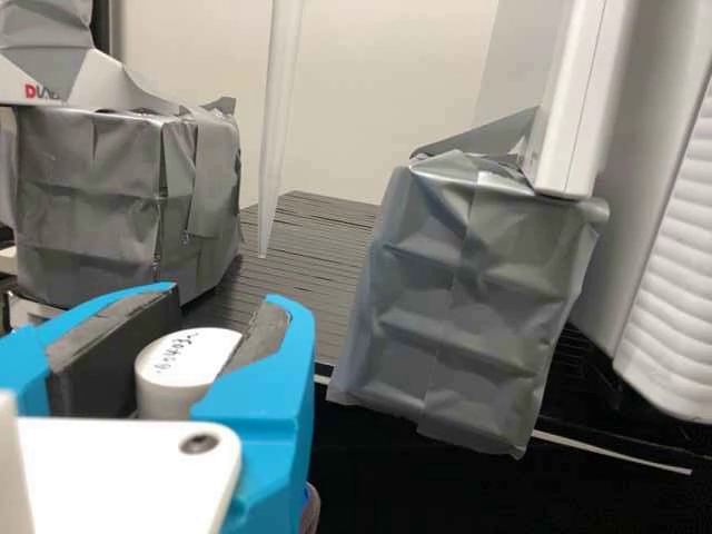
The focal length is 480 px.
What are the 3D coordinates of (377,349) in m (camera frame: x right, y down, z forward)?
(0.010, 0.038, 0.224)

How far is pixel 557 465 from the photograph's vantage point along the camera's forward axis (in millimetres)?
258

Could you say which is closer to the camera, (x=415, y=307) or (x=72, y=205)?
(x=415, y=307)

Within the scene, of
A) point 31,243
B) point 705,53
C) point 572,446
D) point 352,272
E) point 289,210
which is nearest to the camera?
point 705,53

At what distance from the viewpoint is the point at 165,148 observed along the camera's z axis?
253 mm

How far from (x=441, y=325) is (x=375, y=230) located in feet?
0.167

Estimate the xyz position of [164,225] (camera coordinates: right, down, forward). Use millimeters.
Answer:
(-103, -23, 263)

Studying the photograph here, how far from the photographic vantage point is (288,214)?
604 mm

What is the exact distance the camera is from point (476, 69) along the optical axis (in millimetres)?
680

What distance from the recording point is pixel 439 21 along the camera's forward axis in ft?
2.225

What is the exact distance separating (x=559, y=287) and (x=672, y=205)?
5.2 centimetres

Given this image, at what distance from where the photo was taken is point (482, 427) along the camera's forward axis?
22.2cm

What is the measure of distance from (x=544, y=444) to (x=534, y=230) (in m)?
0.121

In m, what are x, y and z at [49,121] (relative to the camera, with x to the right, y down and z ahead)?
(-0.160, -0.077, 0.257)

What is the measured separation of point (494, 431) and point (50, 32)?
297mm

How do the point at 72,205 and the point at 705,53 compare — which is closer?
the point at 705,53

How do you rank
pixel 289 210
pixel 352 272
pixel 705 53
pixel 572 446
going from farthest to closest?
1. pixel 289 210
2. pixel 352 272
3. pixel 572 446
4. pixel 705 53

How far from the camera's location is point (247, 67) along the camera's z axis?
745mm

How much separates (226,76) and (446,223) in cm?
66.9

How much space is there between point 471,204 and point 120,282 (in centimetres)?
19.4

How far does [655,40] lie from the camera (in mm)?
215

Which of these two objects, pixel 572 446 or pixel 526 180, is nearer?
pixel 526 180

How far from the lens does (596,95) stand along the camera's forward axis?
17.5 centimetres
